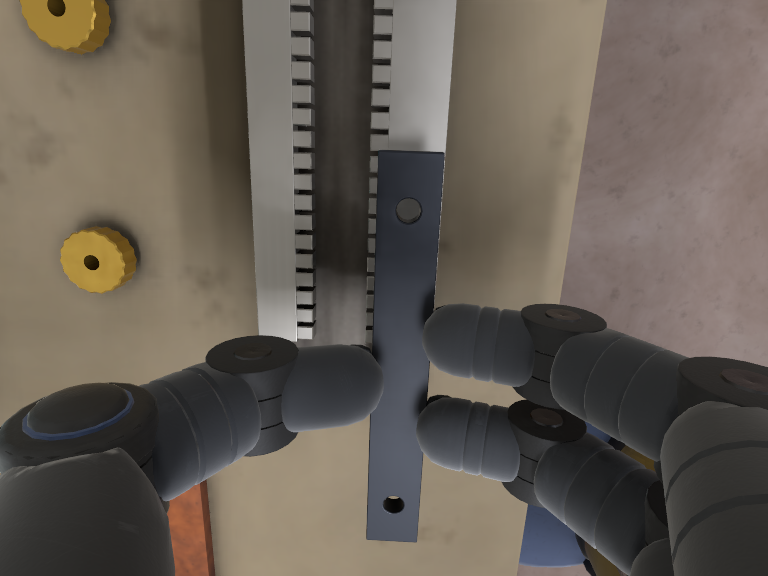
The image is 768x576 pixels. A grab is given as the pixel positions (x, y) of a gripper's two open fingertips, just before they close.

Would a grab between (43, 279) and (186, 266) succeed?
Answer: Yes

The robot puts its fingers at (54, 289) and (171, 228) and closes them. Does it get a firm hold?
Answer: Yes

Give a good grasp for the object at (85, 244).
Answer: [[81, 202], [135, 306]]

